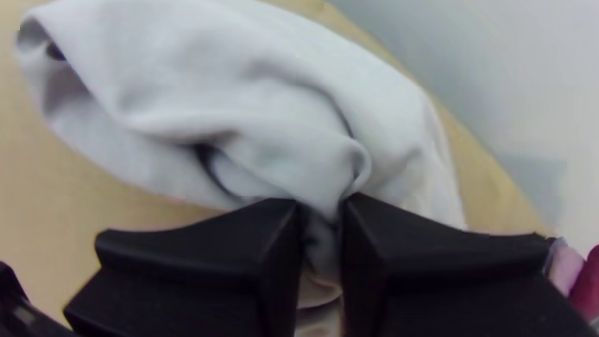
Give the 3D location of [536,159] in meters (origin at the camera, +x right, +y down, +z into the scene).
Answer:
(0.363, 0.003, 0.352)

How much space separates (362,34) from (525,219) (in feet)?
1.122

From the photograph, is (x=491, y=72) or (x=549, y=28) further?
(x=491, y=72)

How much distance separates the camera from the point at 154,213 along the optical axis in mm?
175

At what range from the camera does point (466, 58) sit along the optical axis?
0.941 ft

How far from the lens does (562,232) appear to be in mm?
465

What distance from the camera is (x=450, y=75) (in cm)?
31.9

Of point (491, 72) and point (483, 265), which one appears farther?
point (491, 72)

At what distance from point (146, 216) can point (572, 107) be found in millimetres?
457

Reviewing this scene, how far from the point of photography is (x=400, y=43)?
317 mm

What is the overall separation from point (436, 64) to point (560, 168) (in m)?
0.286

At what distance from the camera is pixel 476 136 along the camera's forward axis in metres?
0.380

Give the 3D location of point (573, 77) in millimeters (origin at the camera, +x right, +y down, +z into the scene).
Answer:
(314, -88, 218)

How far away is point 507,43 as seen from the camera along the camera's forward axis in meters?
0.241

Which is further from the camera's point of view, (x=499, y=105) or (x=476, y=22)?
(x=499, y=105)

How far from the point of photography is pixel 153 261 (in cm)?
3.8

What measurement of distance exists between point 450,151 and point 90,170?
12.87 inches

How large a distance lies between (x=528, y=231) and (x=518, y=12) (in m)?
0.303

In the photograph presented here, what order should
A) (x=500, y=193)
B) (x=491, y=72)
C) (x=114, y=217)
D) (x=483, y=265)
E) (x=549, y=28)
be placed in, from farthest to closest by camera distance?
(x=500, y=193) → (x=491, y=72) → (x=549, y=28) → (x=114, y=217) → (x=483, y=265)

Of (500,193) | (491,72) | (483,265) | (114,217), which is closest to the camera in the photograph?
(483,265)

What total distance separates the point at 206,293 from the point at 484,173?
356 mm

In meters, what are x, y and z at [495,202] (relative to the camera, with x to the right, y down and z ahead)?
(0.238, 0.052, 0.307)

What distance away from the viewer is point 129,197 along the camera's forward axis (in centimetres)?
17.0
